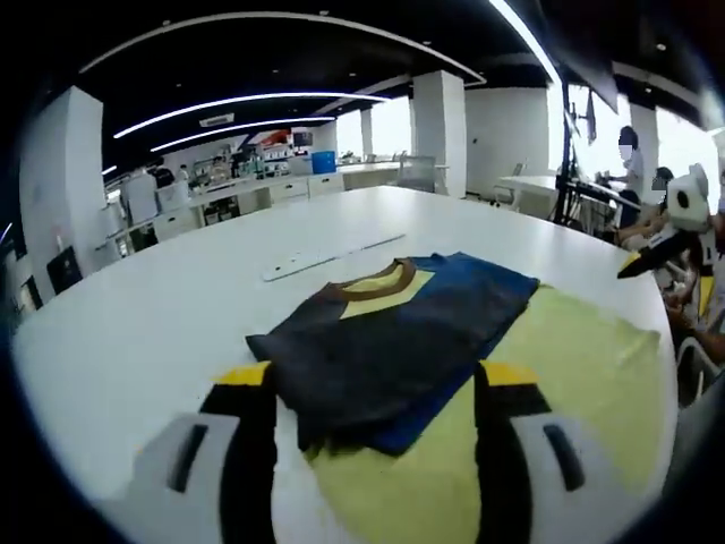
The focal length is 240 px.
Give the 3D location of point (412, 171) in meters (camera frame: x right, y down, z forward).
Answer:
(0.482, -1.165, 2.691)

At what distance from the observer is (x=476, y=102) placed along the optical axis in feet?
11.78

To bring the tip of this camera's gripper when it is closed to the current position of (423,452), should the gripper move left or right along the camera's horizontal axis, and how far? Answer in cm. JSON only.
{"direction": "right", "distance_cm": 3.7}

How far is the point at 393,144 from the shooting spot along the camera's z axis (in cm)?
503.3

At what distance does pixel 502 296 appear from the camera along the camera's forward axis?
26.8cm

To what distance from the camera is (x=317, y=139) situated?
5.82m

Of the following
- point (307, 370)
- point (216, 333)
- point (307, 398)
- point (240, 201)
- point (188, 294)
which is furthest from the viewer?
point (240, 201)

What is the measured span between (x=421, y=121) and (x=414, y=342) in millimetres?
4439

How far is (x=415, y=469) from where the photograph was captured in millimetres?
114

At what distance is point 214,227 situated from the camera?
27.94 inches

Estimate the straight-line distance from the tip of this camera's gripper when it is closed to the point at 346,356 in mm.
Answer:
91

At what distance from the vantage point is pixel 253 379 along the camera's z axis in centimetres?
8.6

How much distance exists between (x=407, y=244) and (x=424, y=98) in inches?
166.88

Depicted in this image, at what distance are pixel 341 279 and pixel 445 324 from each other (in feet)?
0.56

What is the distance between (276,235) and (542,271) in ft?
1.89

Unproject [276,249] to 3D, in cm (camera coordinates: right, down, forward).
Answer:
(-19.8, -3.9, 46.8)

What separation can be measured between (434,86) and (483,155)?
1.66 m

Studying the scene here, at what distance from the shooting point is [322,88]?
3.95m

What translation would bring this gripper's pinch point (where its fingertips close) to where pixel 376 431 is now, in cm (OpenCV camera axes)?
(0.5, 6.2, 1.4)

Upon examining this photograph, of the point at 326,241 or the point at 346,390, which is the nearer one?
the point at 346,390

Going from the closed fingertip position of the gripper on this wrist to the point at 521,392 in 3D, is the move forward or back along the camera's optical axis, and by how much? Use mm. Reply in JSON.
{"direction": "back", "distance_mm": 48}

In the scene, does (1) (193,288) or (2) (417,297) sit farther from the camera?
(1) (193,288)

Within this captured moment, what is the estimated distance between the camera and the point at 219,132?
4358 millimetres

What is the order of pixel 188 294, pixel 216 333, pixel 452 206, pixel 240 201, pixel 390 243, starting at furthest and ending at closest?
pixel 240 201, pixel 452 206, pixel 390 243, pixel 188 294, pixel 216 333

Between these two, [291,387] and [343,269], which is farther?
[343,269]

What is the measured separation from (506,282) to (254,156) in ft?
19.92

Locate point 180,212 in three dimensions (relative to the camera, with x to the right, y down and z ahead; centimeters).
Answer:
(-168.2, -49.2, 155.7)
